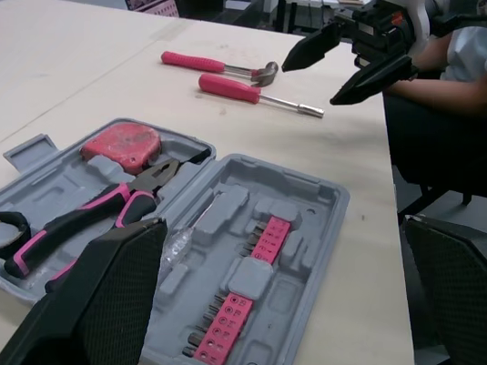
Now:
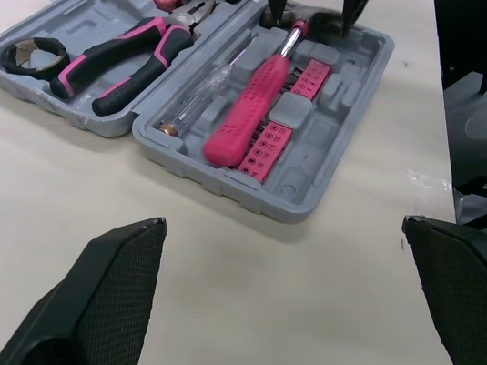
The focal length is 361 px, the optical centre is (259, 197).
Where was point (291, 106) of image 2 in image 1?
[251, 272]
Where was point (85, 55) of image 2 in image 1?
[44, 231]
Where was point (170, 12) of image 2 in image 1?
[136, 175]
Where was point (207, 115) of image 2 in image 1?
[167, 287]
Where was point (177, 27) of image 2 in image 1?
[140, 194]
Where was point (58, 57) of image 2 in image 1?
[18, 232]
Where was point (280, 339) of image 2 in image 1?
out of view
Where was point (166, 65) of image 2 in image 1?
hidden
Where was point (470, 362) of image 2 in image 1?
on the gripper
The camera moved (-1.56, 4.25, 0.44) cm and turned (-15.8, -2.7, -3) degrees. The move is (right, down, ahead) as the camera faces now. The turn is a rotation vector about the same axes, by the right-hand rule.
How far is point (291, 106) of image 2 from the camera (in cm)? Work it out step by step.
Match in image 1: (251, 272)
Lens distortion: small
Without the rotation = (251, 272) rotated by (15.8, 2.7, 3) degrees = (267, 171)
Disparity in y = 171 − 106 = 65 px
Pixels from centre = 171 − 197 = -26 px
Depth = (focal length × move down − pixels from centre × move ahead) ÷ disparity = (361 × 4.25 − (-26) × 0.44) ÷ 65 = (1534.25 − (-11.44)) ÷ 65 = 1545.69 ÷ 65 = 23.8 cm
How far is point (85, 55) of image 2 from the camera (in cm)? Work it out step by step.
Match in image 1: (44, 231)
Lens distortion: small
Without the rotation = (44, 231) rotated by (15.8, 2.7, 3) degrees = (64, 120)
Disparity in y = 120 − 55 = 65 px
Pixels from centre = 120 − 197 = -77 px
Depth = (focal length × move down − pixels from centre × move ahead) ÷ disparity = (361 × 4.25 − (-77) × 0.44) ÷ 65 = (1534.25 − (-33.88)) ÷ 65 = 1568.13 ÷ 65 = 24.1 cm
